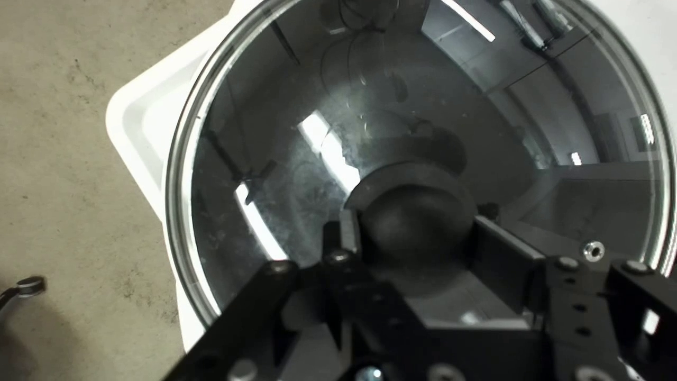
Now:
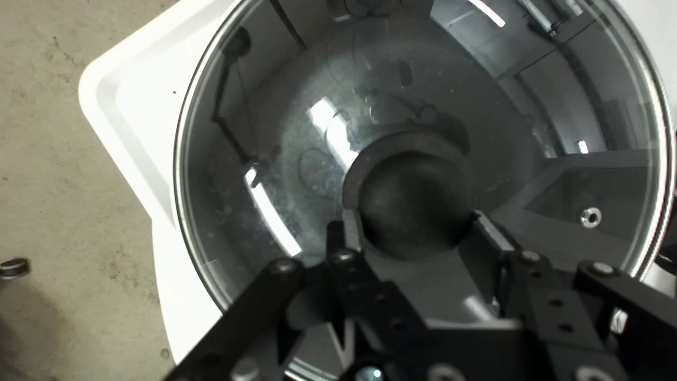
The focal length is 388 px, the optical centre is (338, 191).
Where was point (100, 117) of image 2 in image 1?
[127, 141]
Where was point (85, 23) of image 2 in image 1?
[106, 45]
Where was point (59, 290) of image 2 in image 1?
[74, 308]
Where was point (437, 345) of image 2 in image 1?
on the gripper
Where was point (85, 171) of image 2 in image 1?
[102, 189]
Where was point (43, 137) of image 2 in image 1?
[63, 157]
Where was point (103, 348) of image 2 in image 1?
[116, 368]
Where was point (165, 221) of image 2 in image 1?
hidden
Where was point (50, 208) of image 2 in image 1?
[67, 226]
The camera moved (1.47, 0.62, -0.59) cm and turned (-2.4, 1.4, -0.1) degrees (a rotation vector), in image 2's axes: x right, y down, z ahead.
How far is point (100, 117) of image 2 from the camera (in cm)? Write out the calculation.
Same point in image 1: (127, 141)
Lens distortion: small
Corrected for the turn = (127, 141) rotated by (2.4, -1.4, 0.1) degrees = (113, 123)
Disparity in x = 113 - 100 = 13 px
Pixels from centre = 113 - 338 = -225 px
Depth = (focal length · move right - pixels from centre · move ahead) / disparity = (388 · 1.47 - (-225) · (-0.59)) / 13 = (570.36 - 132.75) / 13 = 437.61 / 13 = 33.7 cm
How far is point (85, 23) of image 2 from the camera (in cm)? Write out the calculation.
Same point in image 1: (106, 45)
Lens distortion: small
Corrected for the turn = (106, 45) rotated by (2.4, -1.4, 0.1) degrees = (89, 23)
Disparity in x = 89 - 85 = 4 px, too small to triangulate
Depth ≈ 103.7 cm
